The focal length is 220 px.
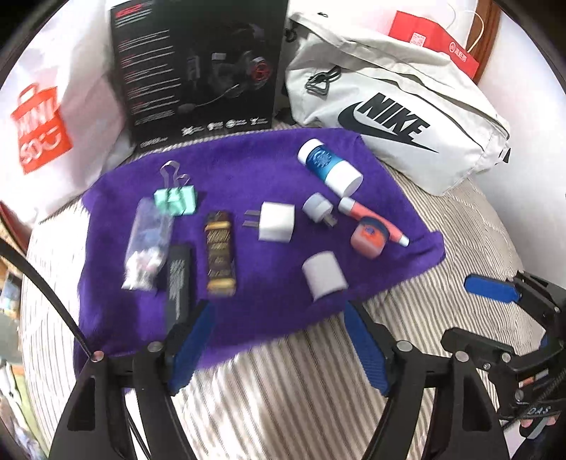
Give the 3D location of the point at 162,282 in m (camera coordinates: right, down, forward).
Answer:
(-0.103, 0.032, 0.169)

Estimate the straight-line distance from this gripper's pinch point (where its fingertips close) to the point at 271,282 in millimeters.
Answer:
53

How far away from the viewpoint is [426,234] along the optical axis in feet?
0.632

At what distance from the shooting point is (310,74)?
236 millimetres

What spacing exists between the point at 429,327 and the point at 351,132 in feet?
0.859

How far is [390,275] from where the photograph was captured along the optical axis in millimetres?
162

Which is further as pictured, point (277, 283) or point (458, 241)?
point (458, 241)

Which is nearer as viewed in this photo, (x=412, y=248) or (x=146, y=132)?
(x=412, y=248)

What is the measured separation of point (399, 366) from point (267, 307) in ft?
0.398

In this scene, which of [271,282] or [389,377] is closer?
[389,377]

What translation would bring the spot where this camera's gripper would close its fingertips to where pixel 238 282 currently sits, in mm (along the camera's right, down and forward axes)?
(-35, -3, 49)

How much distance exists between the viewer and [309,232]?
0.694ft

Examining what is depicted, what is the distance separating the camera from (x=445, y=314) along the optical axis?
0.610 ft

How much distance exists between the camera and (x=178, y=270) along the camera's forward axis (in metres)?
0.167

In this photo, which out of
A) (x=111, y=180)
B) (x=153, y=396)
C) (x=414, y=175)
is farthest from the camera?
(x=414, y=175)

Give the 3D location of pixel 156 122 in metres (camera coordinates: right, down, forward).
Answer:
(-0.166, -0.167, 0.225)

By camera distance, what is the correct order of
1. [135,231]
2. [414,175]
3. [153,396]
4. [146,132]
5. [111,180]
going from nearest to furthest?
1. [153,396]
2. [135,231]
3. [111,180]
4. [146,132]
5. [414,175]

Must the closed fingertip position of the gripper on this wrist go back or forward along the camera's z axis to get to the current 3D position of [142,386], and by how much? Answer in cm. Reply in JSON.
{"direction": "back", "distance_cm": 8.2}

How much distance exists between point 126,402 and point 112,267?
0.126 m

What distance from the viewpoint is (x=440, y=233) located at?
18.8cm

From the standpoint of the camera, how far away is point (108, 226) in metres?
0.170

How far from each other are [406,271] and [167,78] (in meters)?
0.335

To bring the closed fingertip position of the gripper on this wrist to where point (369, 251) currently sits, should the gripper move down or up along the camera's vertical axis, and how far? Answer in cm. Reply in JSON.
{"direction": "up", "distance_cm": 3.0}

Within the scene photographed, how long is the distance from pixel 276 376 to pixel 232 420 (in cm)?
5.3

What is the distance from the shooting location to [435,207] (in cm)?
27.0

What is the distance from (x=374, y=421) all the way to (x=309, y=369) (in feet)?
0.273

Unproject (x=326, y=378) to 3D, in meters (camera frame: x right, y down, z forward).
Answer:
(0.038, 0.108, 0.151)
